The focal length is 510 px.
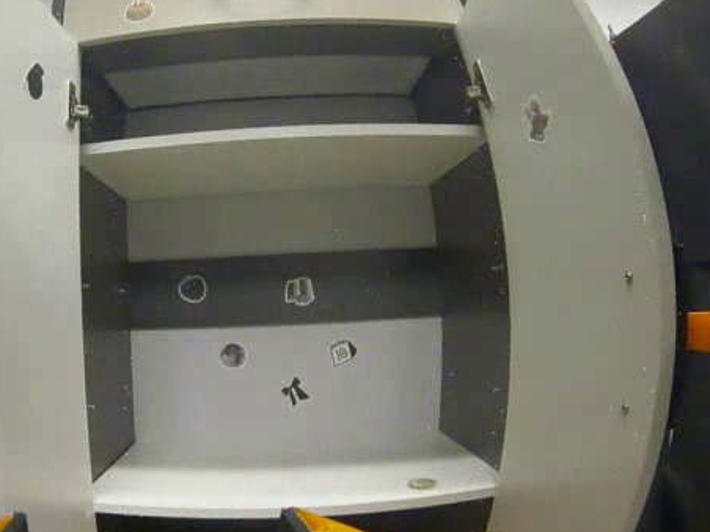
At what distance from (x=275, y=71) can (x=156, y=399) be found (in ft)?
1.923

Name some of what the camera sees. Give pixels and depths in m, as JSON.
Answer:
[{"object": "cabinet", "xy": [289, 245], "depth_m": 0.768}]

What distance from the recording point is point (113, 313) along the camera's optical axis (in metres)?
0.607

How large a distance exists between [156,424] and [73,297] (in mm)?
351

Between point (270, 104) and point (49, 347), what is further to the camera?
point (270, 104)

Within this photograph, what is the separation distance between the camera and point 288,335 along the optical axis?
0.750m

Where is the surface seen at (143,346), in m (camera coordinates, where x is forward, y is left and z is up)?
(0.698, 0.314, -0.139)

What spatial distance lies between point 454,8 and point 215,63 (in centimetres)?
33.5

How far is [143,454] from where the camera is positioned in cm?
62.6

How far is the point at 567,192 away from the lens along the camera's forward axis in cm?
41.4

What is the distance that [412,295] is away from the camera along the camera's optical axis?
2.620 ft

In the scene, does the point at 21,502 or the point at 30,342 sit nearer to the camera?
the point at 21,502

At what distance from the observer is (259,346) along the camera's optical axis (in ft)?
2.422

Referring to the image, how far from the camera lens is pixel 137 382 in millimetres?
688

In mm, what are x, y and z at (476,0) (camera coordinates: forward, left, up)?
(491, -172, 329)

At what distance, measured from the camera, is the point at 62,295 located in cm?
41.1

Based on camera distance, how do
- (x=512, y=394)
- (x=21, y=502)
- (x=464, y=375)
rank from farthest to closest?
(x=464, y=375) → (x=512, y=394) → (x=21, y=502)

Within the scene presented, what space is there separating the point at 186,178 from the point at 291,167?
0.144 m
